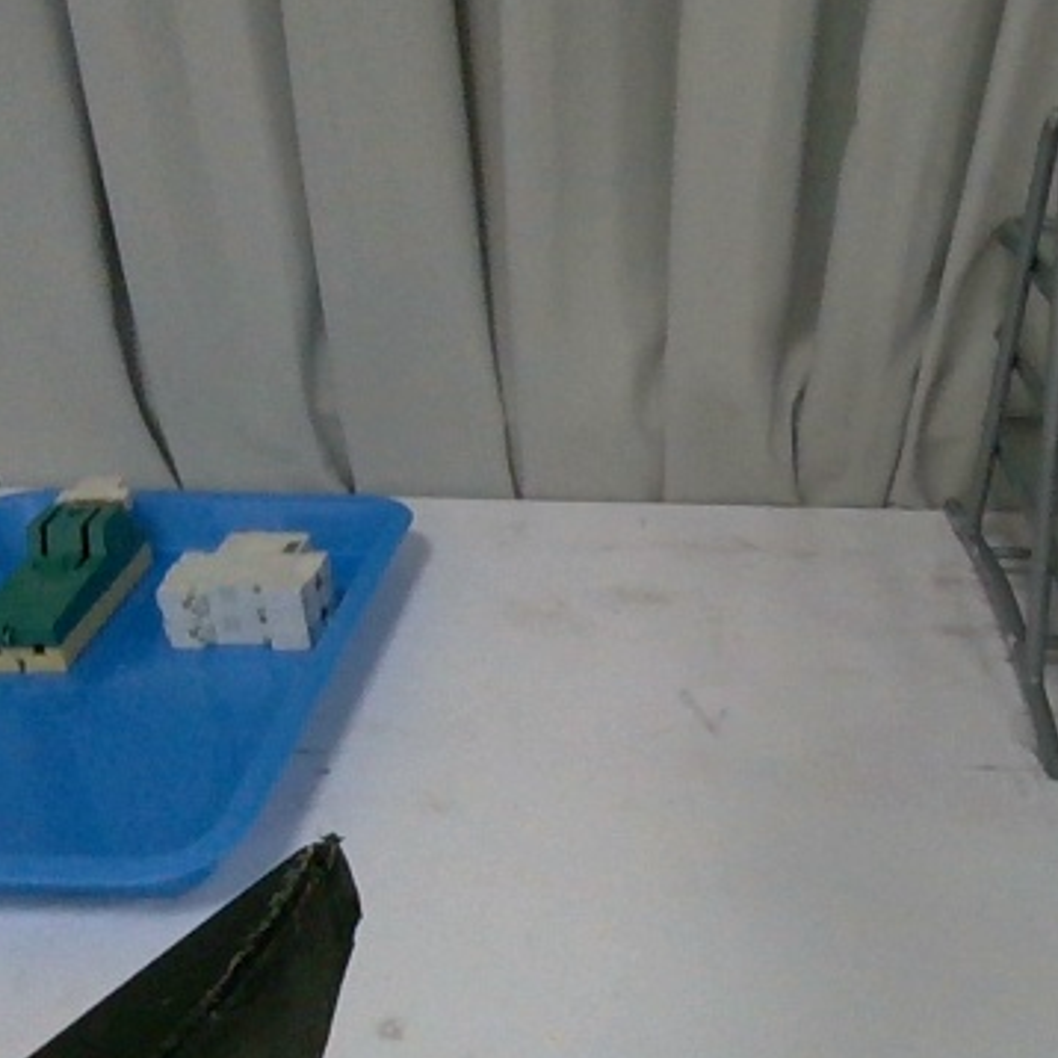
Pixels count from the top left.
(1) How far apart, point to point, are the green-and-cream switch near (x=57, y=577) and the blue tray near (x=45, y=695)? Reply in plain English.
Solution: Best guess: 7.6 cm.
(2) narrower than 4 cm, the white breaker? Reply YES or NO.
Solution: NO.
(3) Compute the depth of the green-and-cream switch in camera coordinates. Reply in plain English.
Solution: It's 61.5 cm away.
